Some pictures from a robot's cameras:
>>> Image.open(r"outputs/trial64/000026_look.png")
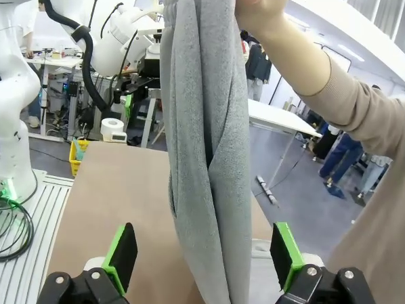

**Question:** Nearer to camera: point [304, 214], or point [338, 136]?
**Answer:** point [304, 214]

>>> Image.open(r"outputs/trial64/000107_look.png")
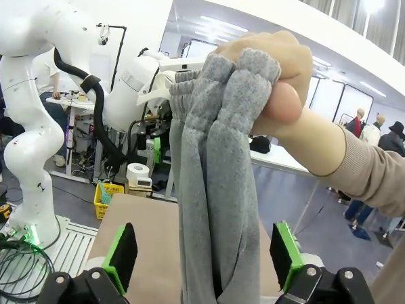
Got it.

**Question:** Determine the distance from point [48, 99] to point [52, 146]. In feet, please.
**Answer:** 5.7

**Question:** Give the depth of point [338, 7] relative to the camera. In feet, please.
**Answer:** 11.9

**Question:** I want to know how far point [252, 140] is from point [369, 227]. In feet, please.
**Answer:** 8.6

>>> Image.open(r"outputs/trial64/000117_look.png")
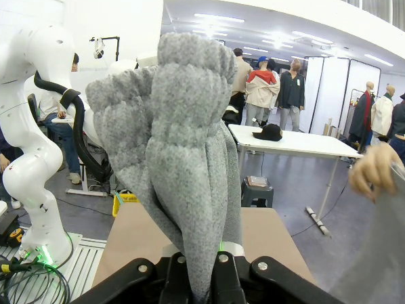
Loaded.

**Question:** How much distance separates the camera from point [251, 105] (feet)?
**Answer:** 13.0

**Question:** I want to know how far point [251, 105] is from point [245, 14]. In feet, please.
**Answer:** 6.3

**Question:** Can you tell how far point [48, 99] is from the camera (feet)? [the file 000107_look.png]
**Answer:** 6.5

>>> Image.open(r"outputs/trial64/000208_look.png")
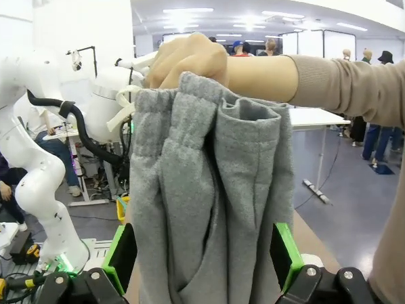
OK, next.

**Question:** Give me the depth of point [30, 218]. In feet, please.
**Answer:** 7.1

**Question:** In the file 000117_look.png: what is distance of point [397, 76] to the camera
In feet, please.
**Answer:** 16.0

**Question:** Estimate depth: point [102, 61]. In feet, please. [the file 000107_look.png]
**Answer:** 8.1

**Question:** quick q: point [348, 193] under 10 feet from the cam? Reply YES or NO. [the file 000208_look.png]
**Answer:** YES

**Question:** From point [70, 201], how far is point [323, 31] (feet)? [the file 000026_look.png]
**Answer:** 19.4

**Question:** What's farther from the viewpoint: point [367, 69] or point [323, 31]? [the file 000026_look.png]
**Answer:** point [367, 69]

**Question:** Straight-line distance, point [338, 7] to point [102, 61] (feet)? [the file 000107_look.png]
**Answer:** 14.0

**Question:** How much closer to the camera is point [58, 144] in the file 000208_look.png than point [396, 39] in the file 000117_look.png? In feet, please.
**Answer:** 4.0

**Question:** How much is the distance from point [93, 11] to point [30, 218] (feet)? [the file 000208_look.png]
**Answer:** 10.4

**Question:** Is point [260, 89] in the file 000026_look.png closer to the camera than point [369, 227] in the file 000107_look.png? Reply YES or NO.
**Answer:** NO

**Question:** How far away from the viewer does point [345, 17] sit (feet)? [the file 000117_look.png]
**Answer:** 11.4

